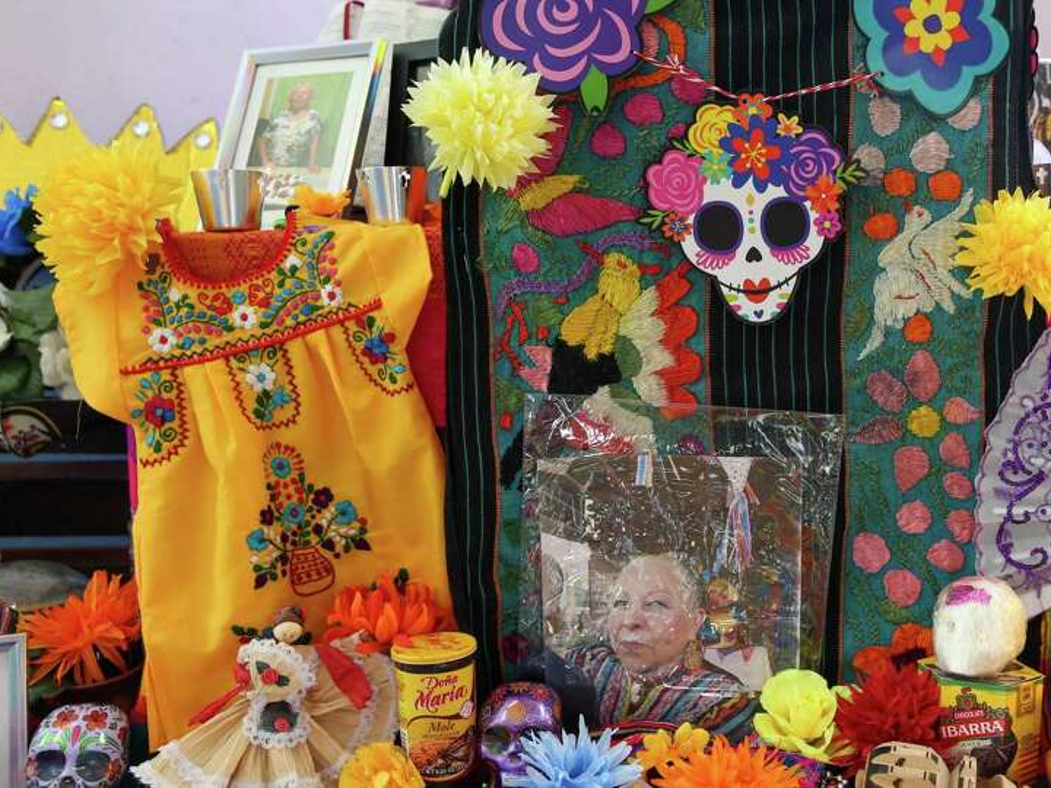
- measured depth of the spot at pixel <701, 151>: 1.4 m
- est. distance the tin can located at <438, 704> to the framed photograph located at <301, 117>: 0.6 m
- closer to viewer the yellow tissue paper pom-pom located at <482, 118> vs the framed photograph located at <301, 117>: the yellow tissue paper pom-pom
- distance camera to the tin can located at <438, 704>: 1.3 m
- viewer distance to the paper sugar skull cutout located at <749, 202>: 1.4 m
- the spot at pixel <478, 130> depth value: 1.3 m
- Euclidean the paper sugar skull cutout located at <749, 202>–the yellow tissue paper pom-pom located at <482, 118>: 0.2 m
